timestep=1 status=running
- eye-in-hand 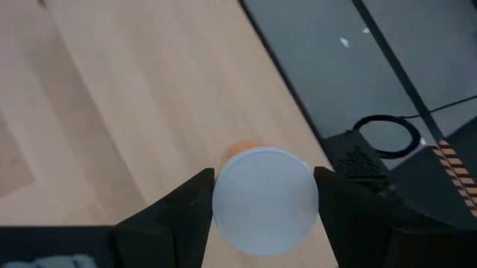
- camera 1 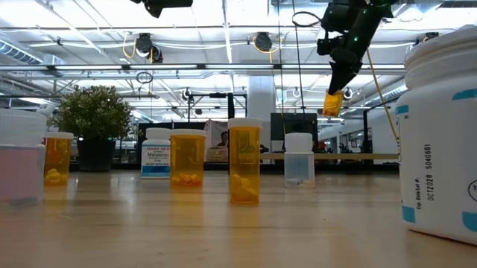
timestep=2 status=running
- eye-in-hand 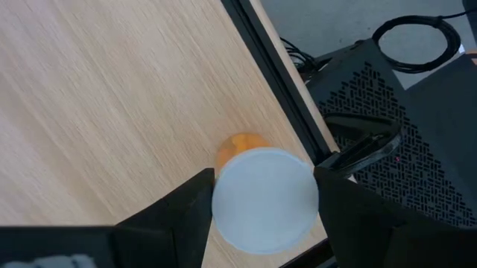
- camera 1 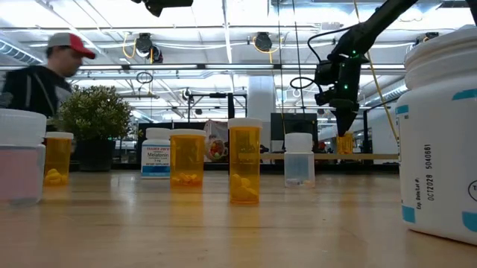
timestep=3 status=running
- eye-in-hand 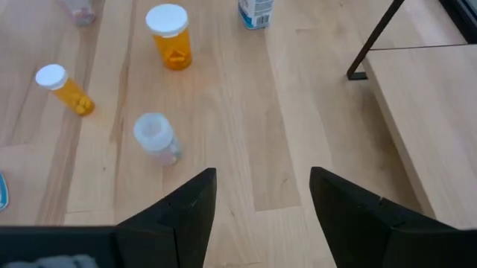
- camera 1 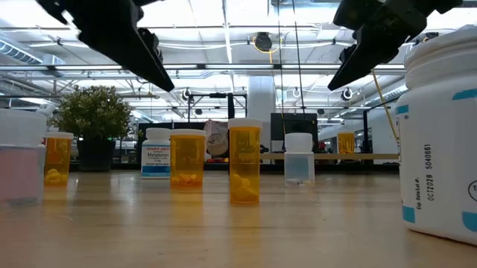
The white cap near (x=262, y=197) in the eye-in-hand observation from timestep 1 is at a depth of 0.10 m.
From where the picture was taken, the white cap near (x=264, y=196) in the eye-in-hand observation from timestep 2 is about 0.10 m away.
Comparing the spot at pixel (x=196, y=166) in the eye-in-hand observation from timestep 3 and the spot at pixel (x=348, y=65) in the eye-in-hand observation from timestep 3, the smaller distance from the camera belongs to the spot at pixel (x=196, y=166) in the eye-in-hand observation from timestep 3.
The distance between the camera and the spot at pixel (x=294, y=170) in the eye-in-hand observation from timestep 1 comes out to 0.10 m.
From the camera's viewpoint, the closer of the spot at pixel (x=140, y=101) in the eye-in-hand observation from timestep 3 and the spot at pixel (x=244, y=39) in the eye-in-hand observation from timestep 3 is the spot at pixel (x=140, y=101) in the eye-in-hand observation from timestep 3.
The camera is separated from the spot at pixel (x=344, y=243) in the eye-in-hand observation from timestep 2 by 0.08 m.
